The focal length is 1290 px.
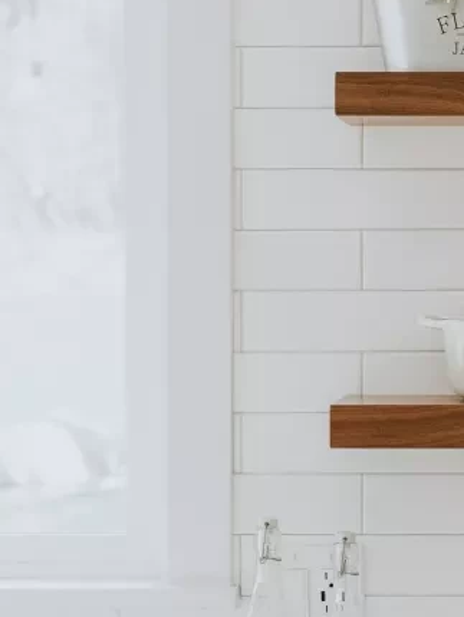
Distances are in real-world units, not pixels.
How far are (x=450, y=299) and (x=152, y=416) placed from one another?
0.45m

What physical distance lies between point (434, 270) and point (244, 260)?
10.3 inches

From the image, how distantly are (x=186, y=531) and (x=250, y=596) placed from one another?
0.13 meters

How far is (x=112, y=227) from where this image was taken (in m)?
1.88

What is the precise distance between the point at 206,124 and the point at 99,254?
254 mm

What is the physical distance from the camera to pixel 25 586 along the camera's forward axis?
1.81m

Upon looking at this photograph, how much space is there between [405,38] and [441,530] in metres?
0.66

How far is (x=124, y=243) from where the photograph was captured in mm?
1873

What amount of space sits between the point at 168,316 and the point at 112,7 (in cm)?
46

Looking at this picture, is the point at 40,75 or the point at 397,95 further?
the point at 40,75

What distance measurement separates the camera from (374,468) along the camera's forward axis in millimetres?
1779

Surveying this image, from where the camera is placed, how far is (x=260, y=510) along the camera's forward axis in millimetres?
1783

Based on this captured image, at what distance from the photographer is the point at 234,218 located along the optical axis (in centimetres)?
179

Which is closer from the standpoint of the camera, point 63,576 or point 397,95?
point 397,95

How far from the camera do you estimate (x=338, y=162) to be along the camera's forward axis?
1.78 meters

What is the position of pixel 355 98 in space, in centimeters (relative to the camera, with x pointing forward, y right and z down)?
(158, 15, -26)

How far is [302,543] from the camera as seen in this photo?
5.83ft

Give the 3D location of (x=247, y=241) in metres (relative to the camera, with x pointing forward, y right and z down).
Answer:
(1.79, 0.02, -0.09)

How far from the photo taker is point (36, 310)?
189cm

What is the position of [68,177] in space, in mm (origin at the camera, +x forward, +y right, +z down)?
(1885, -237, -190)
